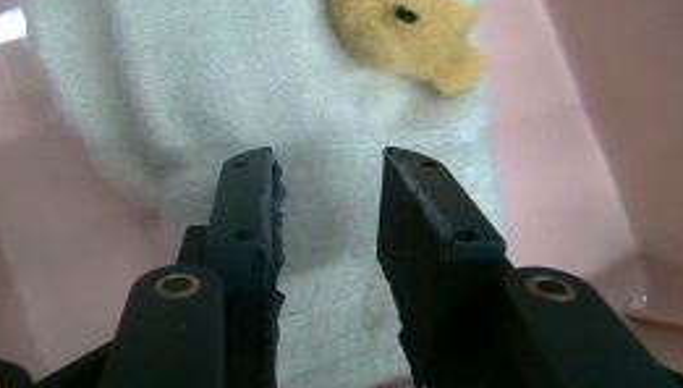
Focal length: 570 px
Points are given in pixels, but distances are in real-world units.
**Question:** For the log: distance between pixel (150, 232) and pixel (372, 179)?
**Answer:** It comes to 2.9 in.

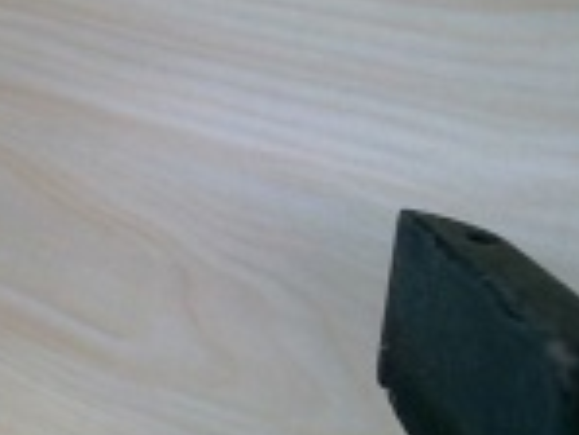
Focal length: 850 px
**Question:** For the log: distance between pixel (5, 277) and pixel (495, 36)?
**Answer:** It comes to 5.7 in.

